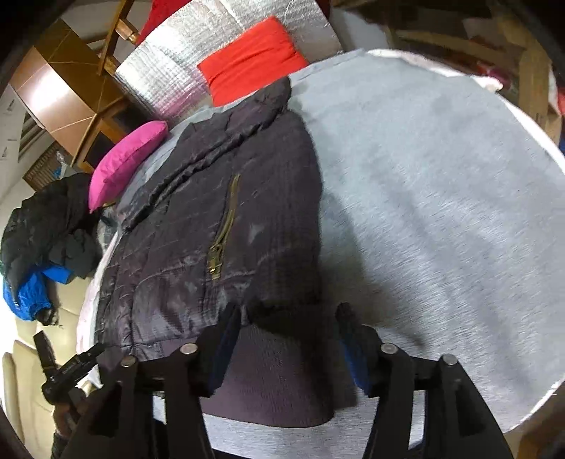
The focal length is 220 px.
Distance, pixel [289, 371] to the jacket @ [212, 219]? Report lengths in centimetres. 17.1 centimetres
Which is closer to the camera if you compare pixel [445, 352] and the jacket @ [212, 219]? Pixel [445, 352]
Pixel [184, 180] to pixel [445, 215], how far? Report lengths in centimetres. 38.4 centimetres
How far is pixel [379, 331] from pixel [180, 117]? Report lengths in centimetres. 122.9 centimetres
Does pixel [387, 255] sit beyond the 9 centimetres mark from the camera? Yes
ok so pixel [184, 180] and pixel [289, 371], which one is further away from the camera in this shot Pixel [184, 180]
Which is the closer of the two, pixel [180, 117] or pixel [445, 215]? Pixel [445, 215]
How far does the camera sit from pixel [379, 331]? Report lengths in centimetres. 11.2 centimetres
